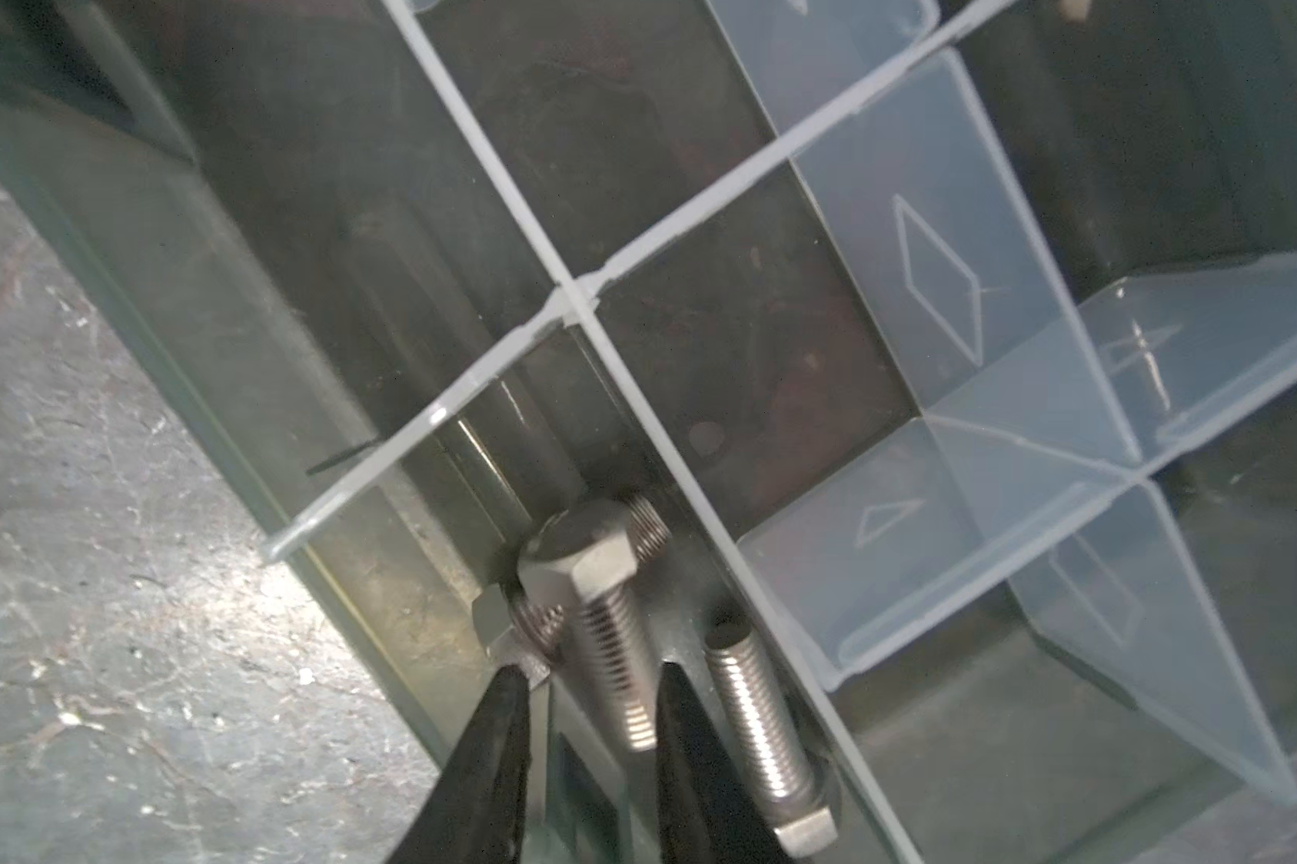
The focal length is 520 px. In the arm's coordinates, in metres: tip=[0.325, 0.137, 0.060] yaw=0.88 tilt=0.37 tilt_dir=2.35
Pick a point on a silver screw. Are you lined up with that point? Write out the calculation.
Silver screw: pixel (610, 606)
Where the gripper would land: (583, 640)
Gap right in the picture: about 0.005 m
Gap up in the picture: about 0.008 m
Picture right, in the arm's axes = (cos(yaw), sin(yaw)) = (cos(0.88), sin(0.88)) = (0.637, 0.771)
Picture up, in the arm's axes = (-sin(yaw), cos(yaw)) = (-0.771, 0.637)
Move = gap right * picture right + gap up * picture up = 0.005 * (0.637, 0.771) + 0.008 * (-0.771, 0.637) = (-0.003, 0.009) m
Target = tip + move = (0.325, 0.137) + (-0.003, 0.009) = (0.322, 0.146) m
Length of the move = sqrt((-0.003)^2 + 0.009^2) = 0.009 m
Lined up (within 0.02 m)? 0.009 < 0.02, so yes
